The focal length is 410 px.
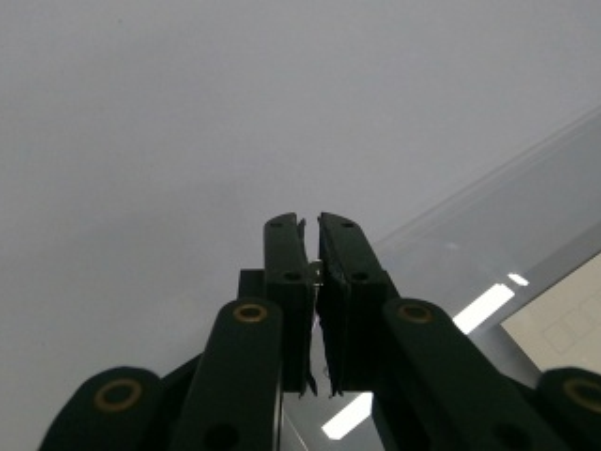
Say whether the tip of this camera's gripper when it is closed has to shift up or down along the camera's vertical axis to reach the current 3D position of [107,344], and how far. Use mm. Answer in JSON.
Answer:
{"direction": "down", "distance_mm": 32}

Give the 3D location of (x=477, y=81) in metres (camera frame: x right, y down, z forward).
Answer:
(0.087, -0.071, 0.208)

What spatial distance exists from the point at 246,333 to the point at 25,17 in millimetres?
187

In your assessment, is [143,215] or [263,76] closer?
[143,215]

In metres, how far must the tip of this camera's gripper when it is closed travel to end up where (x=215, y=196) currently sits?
0.059

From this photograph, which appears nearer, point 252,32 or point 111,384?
point 111,384

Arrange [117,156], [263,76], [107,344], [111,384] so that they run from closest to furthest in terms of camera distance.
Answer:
[111,384] < [107,344] < [117,156] < [263,76]

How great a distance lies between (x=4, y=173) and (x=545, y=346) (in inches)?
8.52

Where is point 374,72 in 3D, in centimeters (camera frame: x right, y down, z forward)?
(3.5, -7.3, 19.7)

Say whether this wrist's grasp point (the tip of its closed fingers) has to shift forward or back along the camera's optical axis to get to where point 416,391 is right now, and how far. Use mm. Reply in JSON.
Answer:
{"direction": "back", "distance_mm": 53}

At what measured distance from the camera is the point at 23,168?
0.478 ft

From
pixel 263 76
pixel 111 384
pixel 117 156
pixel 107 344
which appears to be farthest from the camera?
pixel 263 76

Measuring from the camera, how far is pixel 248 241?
6.09 inches

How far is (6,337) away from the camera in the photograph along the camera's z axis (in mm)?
125

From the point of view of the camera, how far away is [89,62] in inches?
6.59

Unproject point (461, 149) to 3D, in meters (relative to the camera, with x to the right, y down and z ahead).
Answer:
(0.072, -0.035, 0.191)

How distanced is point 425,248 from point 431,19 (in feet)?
0.420

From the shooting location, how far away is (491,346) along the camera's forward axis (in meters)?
0.160

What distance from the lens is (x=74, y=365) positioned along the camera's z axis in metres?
0.127

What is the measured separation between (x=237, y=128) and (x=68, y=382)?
0.113 meters

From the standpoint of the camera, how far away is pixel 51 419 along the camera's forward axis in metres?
0.120

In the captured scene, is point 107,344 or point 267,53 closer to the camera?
point 107,344

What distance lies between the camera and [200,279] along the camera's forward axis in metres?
0.146

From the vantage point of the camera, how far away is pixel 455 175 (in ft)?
0.607

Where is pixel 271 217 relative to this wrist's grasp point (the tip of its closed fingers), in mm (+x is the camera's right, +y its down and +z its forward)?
(-12, -11, 46)

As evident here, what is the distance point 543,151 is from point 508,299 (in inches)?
3.09
